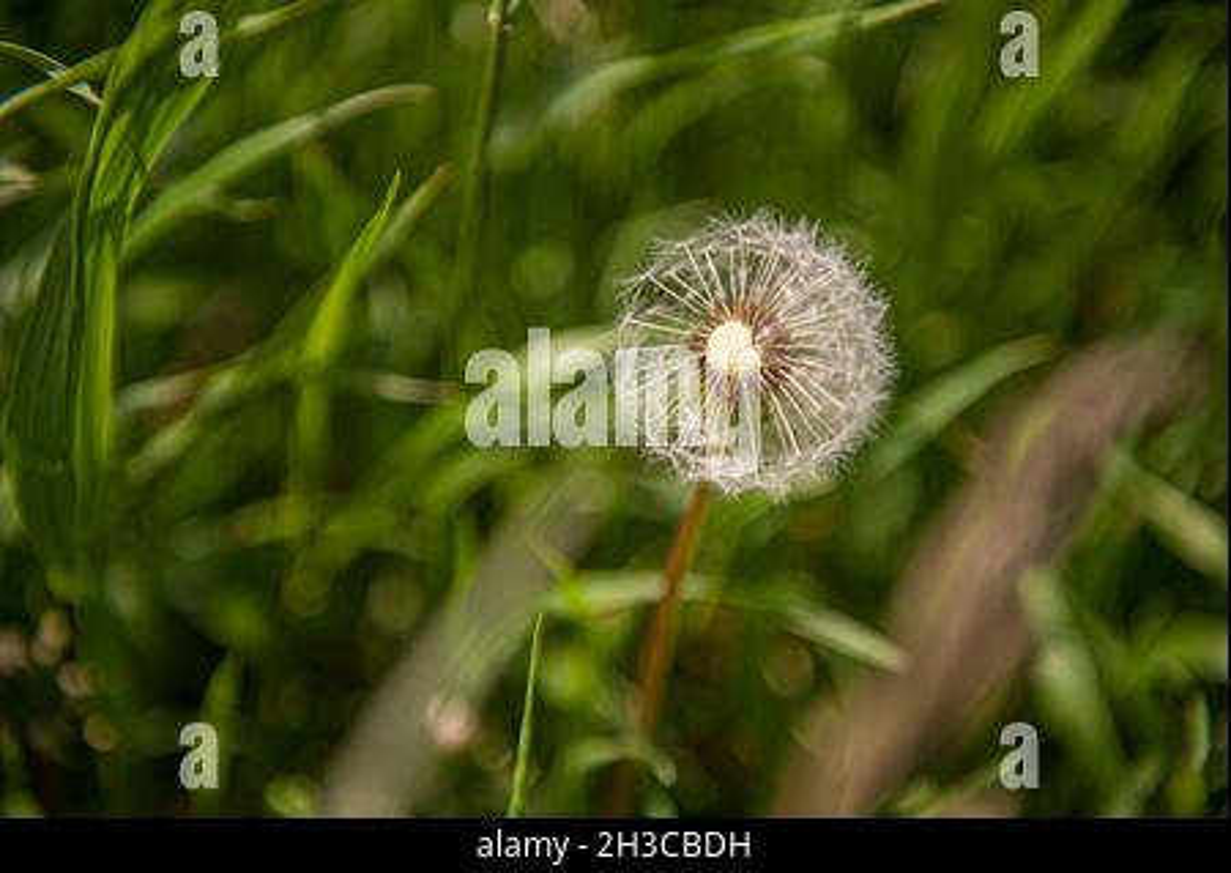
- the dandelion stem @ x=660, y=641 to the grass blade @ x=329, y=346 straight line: 75 millimetres
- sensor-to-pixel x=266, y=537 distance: 461 millimetres
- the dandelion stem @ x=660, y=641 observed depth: 405 millimetres
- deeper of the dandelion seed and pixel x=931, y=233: Pixel x=931, y=233
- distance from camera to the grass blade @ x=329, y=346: 431 millimetres
